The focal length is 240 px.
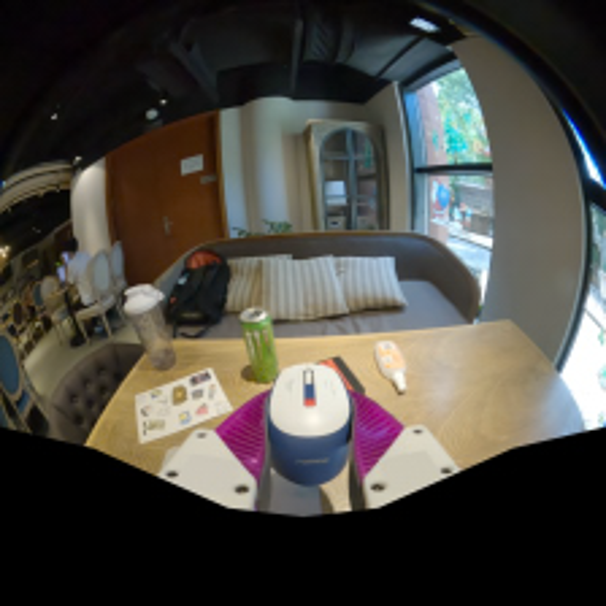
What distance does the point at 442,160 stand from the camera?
150.5 centimetres

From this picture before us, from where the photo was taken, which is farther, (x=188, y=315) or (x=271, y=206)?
(x=271, y=206)

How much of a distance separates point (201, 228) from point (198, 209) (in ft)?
0.846

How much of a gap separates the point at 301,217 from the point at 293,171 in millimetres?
585

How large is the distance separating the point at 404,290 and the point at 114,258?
10.691 ft

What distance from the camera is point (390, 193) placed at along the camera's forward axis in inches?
89.95

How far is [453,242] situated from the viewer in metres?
1.666

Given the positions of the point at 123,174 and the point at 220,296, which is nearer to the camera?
the point at 220,296

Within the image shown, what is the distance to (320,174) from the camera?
223.1 cm

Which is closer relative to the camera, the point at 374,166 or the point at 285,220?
the point at 374,166

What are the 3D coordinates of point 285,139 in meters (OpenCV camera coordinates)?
(-0.215, -1.942, 2.328)

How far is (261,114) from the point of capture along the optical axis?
2131mm

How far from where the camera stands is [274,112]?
7.016 feet

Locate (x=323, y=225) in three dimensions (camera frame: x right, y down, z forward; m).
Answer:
(0.214, -0.824, 2.461)

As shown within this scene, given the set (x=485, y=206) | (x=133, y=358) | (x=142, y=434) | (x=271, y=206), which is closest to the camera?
(x=142, y=434)

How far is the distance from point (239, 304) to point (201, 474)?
4.115 ft

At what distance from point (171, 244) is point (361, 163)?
8.561 ft

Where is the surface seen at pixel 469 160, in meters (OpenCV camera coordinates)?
(1.240, -1.057, 1.172)

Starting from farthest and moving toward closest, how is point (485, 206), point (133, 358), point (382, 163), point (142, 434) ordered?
point (382, 163), point (485, 206), point (133, 358), point (142, 434)

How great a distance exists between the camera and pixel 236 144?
2332 mm

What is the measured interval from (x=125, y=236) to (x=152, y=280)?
83.4 centimetres

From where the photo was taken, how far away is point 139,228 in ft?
8.727

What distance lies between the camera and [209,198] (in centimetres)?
264.3
